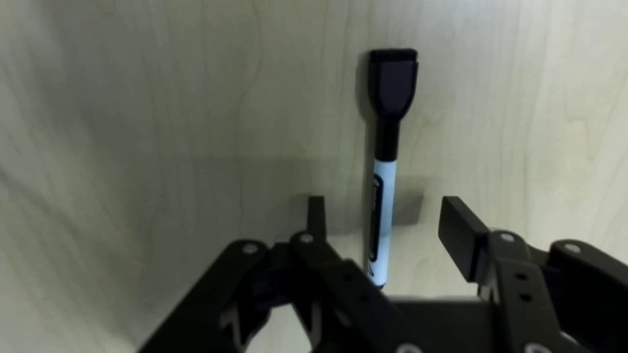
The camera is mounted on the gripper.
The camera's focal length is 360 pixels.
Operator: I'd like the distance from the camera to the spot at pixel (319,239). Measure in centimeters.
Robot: 12.3
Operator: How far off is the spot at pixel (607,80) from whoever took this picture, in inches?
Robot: 6.6
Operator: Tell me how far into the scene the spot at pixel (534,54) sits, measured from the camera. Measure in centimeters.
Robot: 15.6
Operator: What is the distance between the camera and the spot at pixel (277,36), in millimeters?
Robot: 139
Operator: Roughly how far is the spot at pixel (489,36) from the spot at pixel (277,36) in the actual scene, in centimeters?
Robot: 8.8
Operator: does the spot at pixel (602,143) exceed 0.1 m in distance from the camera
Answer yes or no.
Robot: yes
